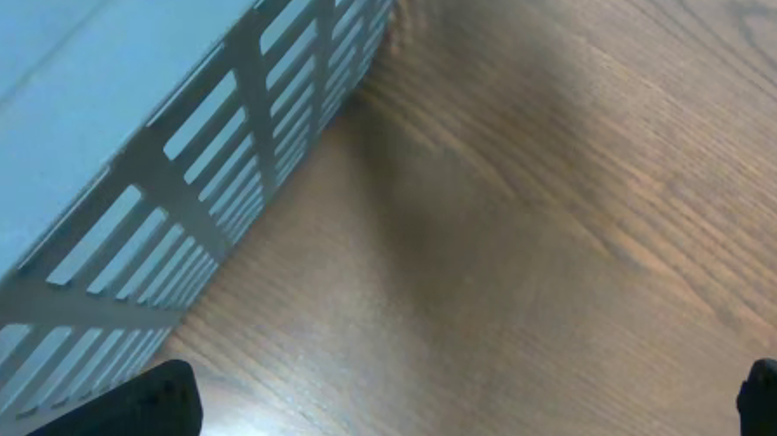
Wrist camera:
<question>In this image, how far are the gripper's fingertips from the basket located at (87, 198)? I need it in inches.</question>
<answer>about 3.3 in</answer>
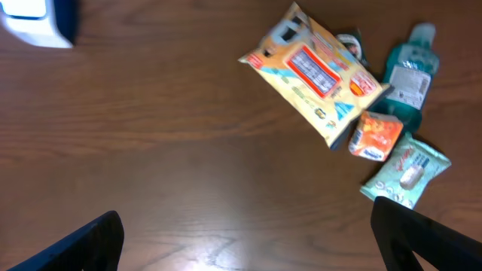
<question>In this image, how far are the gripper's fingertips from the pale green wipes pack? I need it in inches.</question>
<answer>about 15.8 in</answer>
